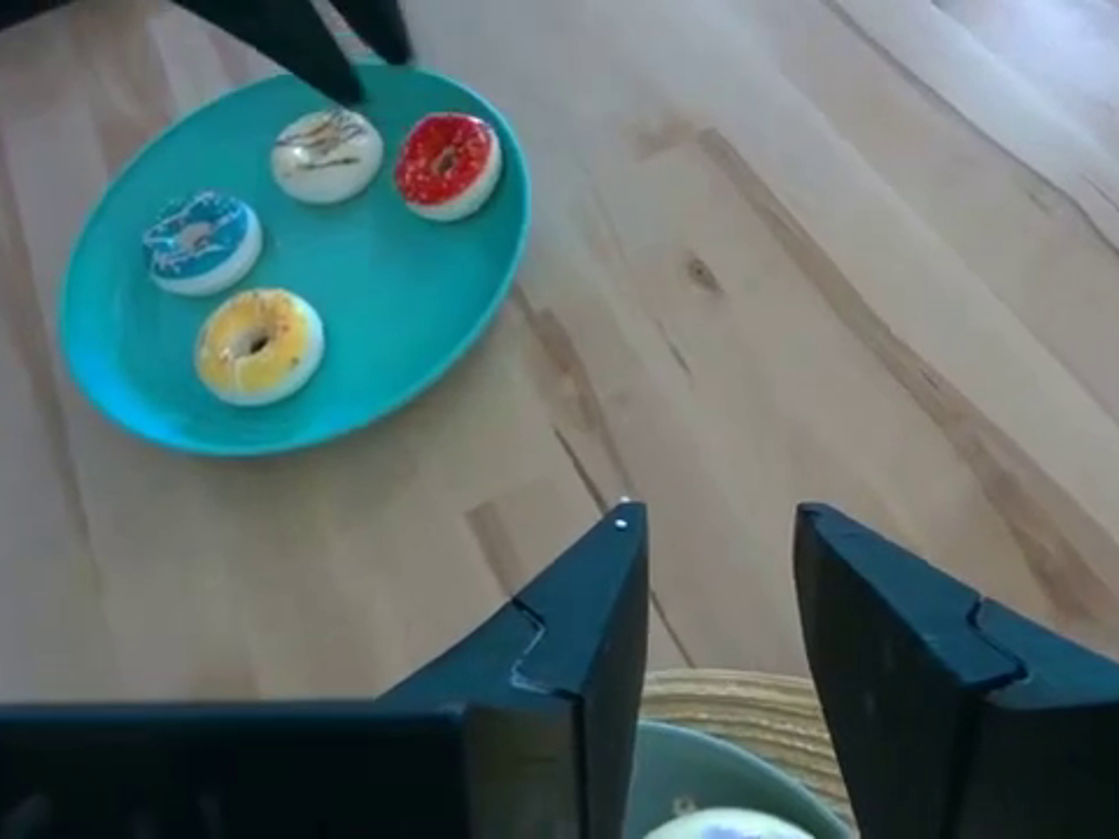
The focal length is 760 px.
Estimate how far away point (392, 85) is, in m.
0.35
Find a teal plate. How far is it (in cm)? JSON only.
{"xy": [399, 278], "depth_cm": 32.4}
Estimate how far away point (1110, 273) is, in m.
0.30
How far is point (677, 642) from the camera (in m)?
0.25
